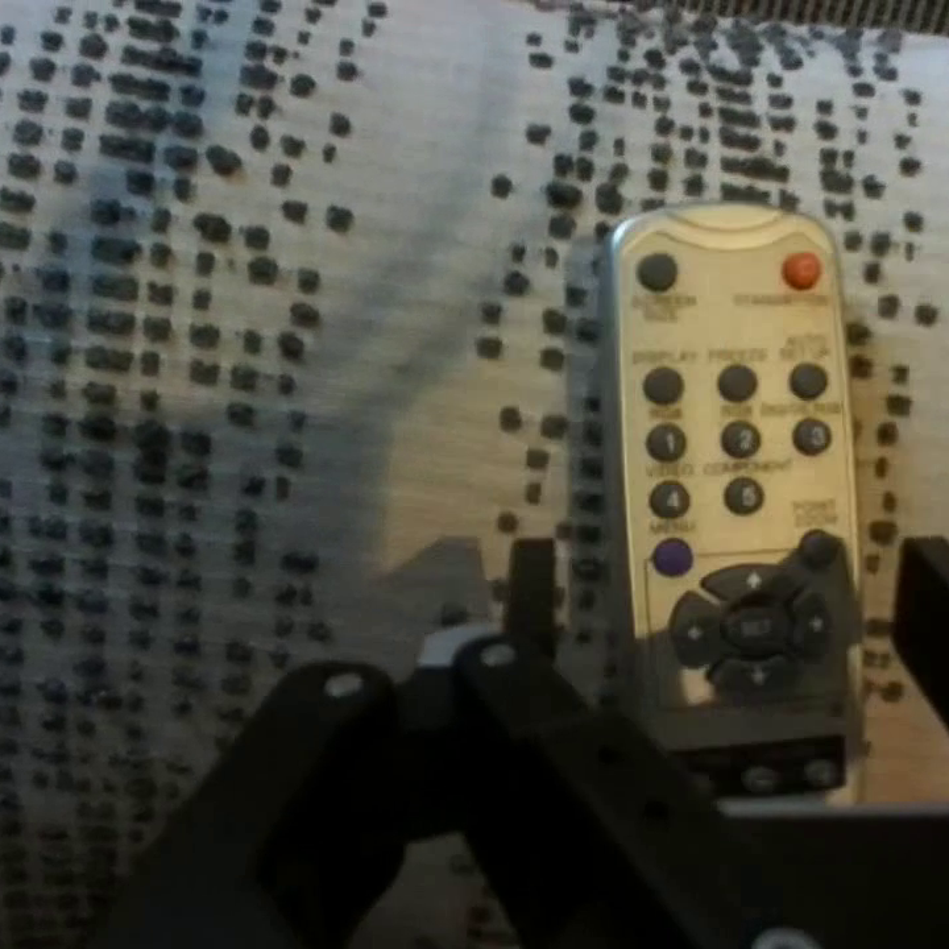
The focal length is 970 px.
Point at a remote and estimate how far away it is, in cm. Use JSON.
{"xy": [729, 463], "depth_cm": 18.4}
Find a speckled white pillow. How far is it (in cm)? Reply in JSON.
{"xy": [156, 327], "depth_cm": 18.3}
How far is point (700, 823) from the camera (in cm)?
8.5
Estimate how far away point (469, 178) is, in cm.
19.2
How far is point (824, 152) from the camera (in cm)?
20.6
